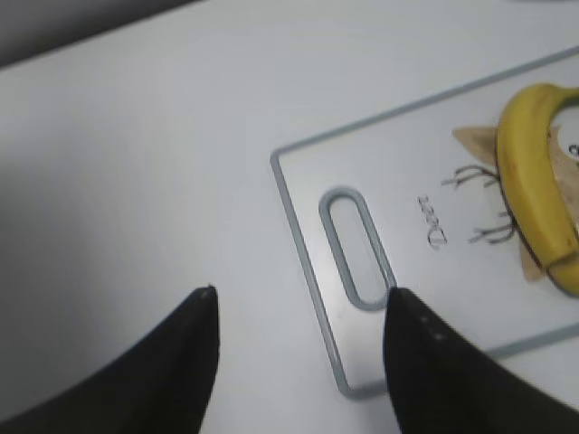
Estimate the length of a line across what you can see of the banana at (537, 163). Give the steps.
True span ≈ 13.8 cm
Edge pixels: (537, 84), (537, 260)
Span in pixels = 260 − 84 = 176 px
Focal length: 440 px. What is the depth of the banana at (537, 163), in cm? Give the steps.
Distance = focal length × true span / span in pixels = 440 × 13.8 / 176 = 34.5 cm
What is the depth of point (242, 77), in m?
0.435
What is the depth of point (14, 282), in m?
0.404
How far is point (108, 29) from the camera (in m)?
0.505
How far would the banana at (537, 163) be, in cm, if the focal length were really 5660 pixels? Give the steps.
Distance = focal length × true span / span in pixels = 5660 × 13.8 / 176 = 443.8 cm
